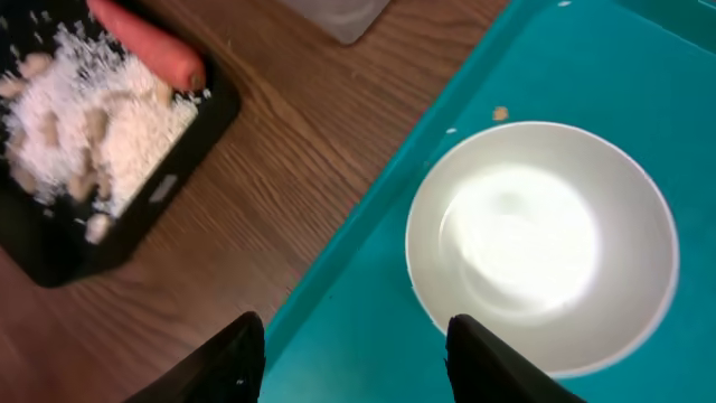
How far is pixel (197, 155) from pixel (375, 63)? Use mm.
approximately 138 millimeters
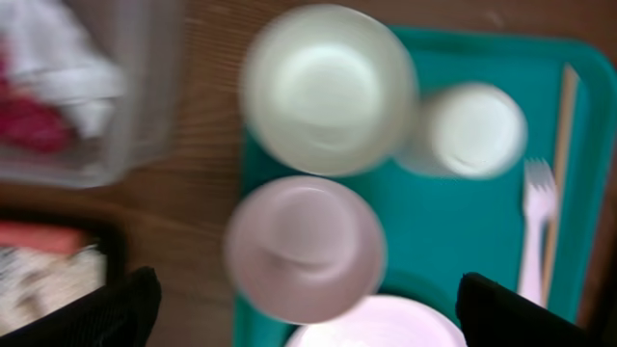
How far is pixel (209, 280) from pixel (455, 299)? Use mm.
approximately 233 millimeters
